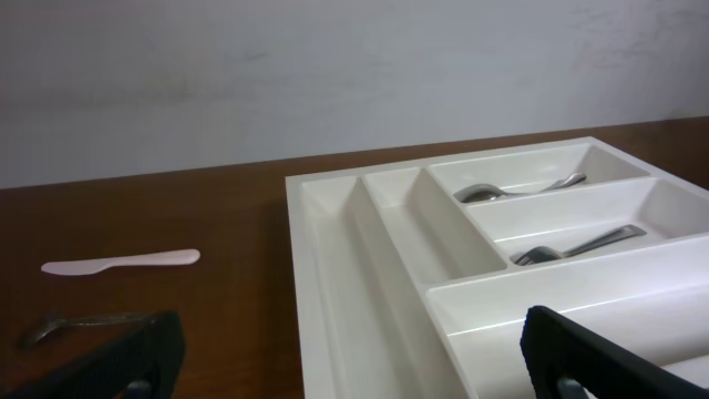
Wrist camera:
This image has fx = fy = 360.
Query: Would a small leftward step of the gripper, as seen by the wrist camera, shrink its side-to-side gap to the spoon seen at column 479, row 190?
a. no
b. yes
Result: a
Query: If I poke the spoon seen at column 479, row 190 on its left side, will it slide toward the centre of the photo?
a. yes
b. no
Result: b
